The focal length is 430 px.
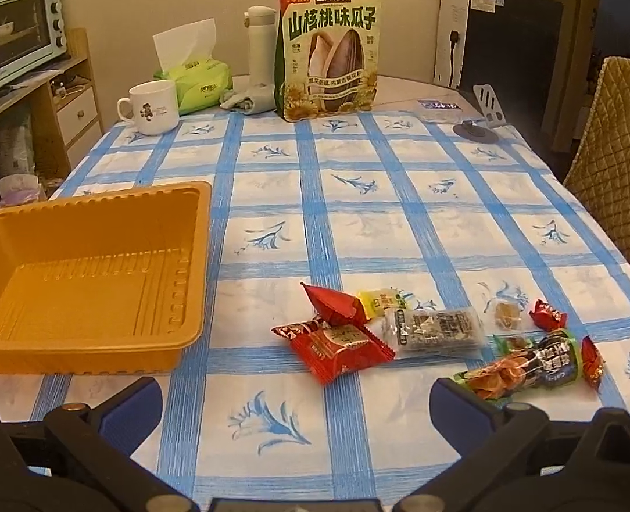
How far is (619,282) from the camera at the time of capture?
0.415 metres

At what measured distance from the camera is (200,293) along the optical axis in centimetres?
29.9

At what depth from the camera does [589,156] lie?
3.052 ft

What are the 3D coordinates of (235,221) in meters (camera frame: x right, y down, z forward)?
(-0.090, -0.039, 0.485)

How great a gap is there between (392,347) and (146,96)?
575 mm

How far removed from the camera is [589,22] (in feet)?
6.832

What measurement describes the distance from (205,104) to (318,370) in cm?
65.8

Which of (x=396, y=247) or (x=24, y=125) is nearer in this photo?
(x=396, y=247)

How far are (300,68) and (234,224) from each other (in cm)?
34.7

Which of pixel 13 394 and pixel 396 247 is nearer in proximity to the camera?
pixel 13 394

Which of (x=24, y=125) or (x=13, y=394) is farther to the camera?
(x=24, y=125)

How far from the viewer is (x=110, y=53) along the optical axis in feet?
4.219

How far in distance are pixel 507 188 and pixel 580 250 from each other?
150 mm

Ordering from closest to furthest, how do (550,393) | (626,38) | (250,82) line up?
(550,393) → (250,82) → (626,38)

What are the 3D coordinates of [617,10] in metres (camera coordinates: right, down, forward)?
(2.578, -2.102, 2.552)

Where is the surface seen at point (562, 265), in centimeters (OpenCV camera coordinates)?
(28.3, 0.8, 43.6)

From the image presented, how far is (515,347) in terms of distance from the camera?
0.327 metres

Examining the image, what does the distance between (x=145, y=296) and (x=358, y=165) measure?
35.2cm

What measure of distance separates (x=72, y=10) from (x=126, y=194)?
1.266 metres

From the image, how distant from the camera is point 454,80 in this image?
113.4 centimetres

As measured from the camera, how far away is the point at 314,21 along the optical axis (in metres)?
0.636

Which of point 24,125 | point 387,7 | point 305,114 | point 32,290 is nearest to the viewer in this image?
point 32,290

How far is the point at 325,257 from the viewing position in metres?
0.437
